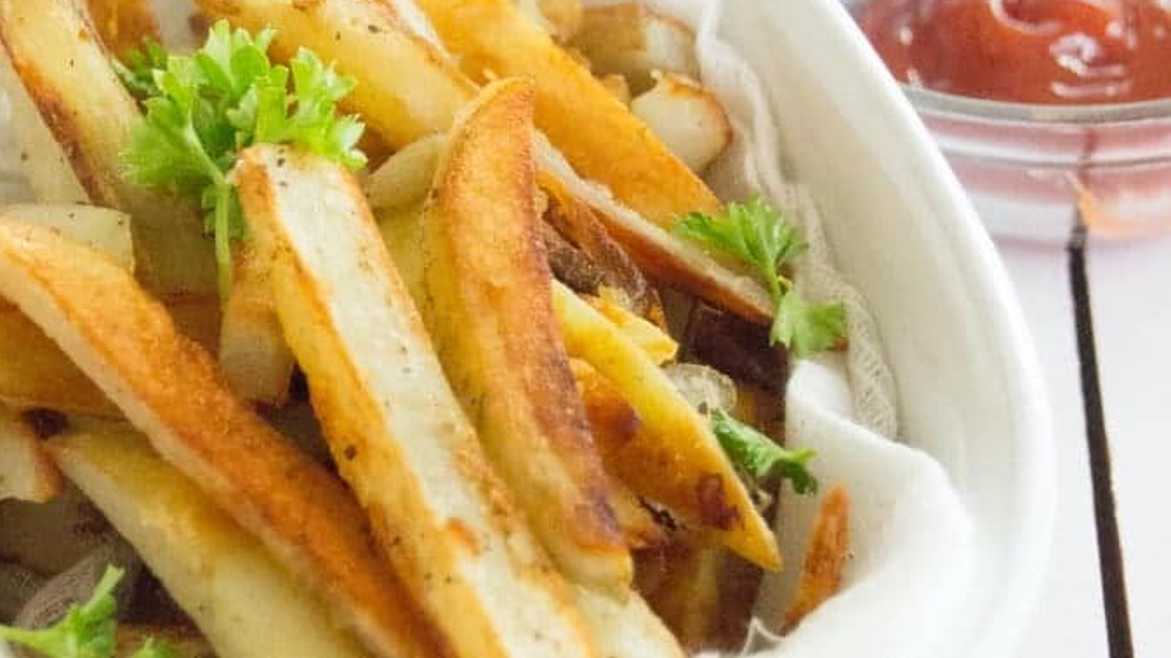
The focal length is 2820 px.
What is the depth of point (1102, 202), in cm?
51.0
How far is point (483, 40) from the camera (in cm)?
44.7
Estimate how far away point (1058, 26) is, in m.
0.532
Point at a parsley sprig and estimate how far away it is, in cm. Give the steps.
Position in the image: (231, 122)
Edge pixels: (124, 153), (353, 87)
Size in pixels = √((353 − 124)² + (153 − 87)²) = 238 px
Actual size ≈ 3.4 cm
Depth = focal length × actual size / size in pixels = 2820 × 3.4 / 238 = 40.3 cm
